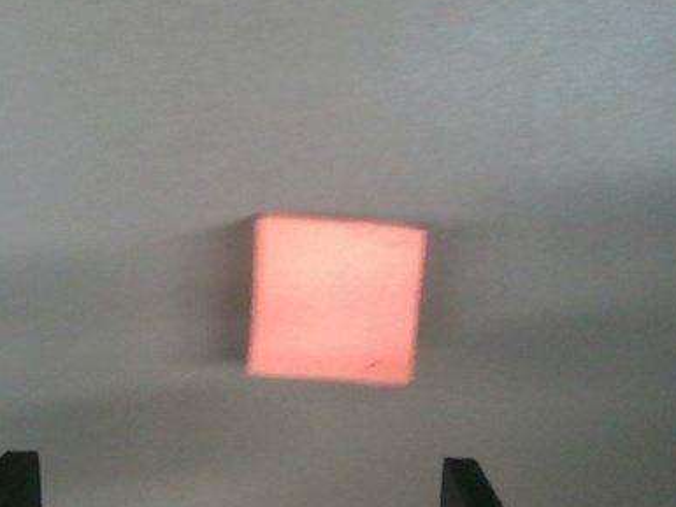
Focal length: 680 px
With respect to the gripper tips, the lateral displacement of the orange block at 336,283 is 1.2 inches to the right.
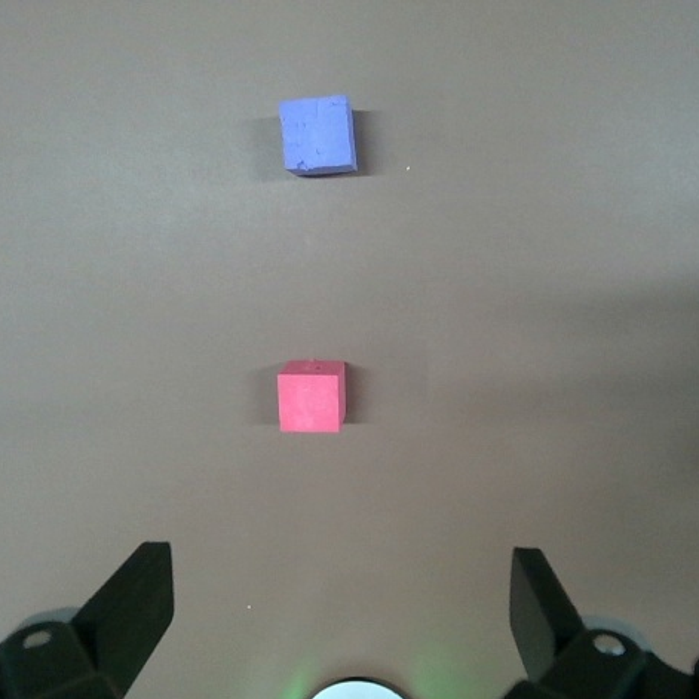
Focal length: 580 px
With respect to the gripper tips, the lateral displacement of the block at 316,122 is 1.8 inches to the left.
